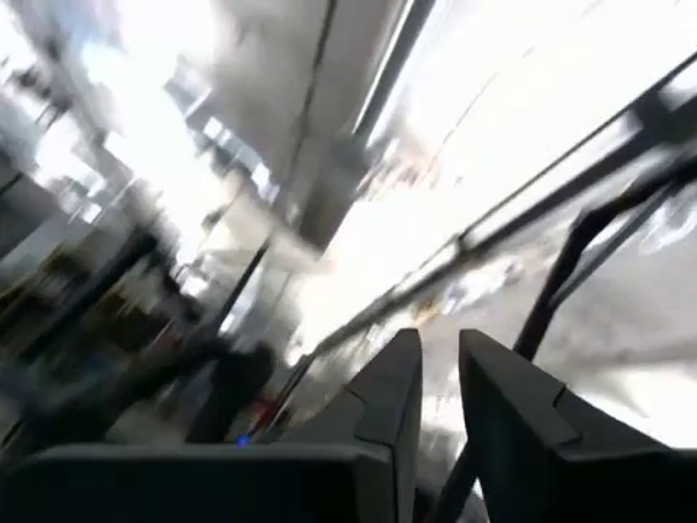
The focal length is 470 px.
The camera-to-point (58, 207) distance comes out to 16 ft.
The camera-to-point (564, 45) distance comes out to 7 ft.
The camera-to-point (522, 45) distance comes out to 7 ft.
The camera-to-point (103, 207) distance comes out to 17 ft.
